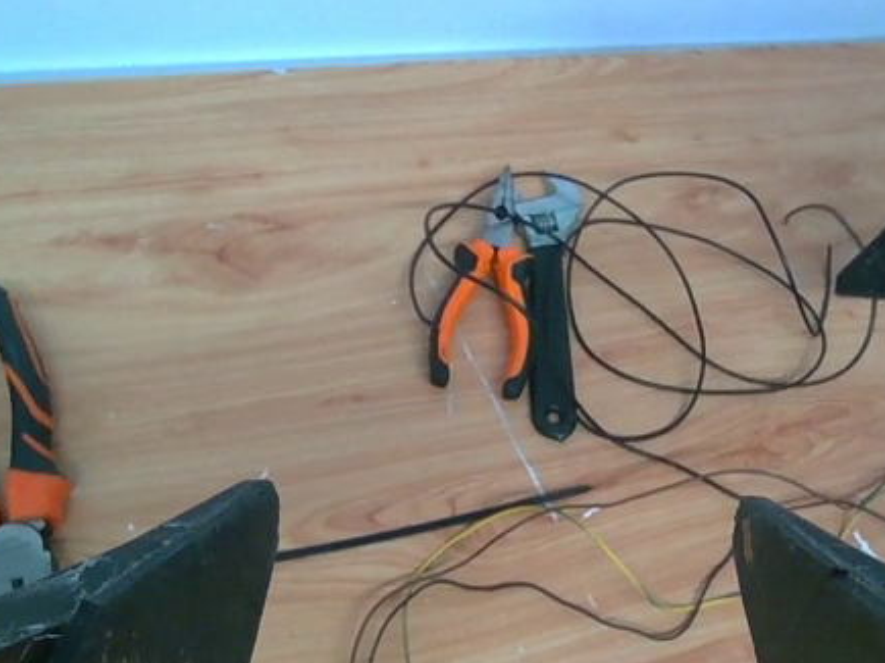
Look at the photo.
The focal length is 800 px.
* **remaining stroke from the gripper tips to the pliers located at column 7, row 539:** 3 inches
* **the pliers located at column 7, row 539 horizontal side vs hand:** left
